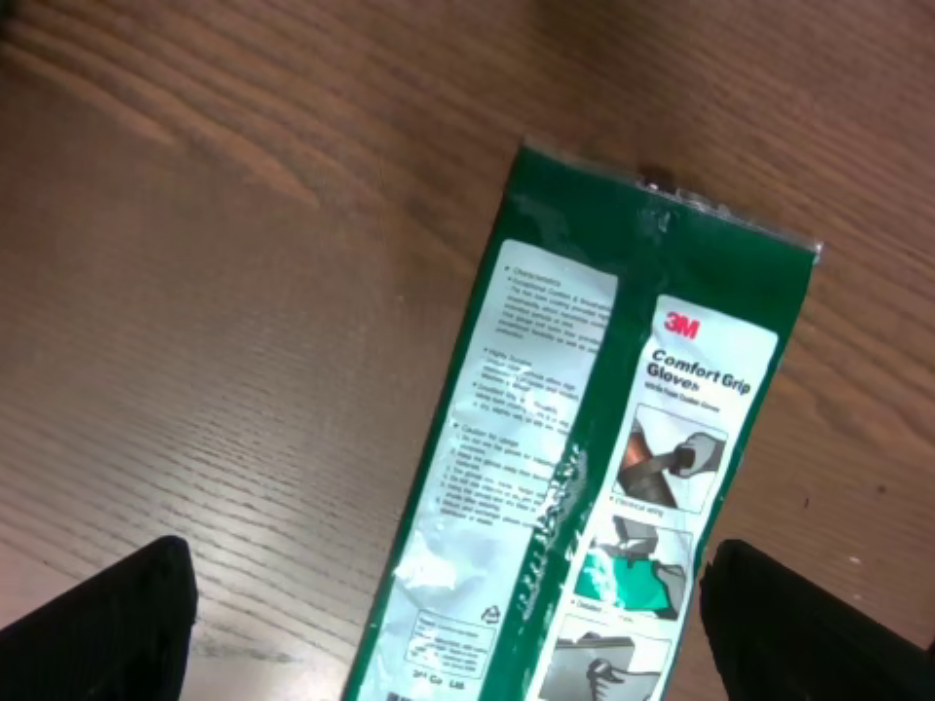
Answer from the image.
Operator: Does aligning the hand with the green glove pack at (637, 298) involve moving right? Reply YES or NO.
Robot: YES.
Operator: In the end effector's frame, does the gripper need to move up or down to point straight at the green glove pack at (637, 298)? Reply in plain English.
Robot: Go down.
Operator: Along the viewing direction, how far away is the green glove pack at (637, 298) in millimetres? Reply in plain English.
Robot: About 263 mm from the camera.
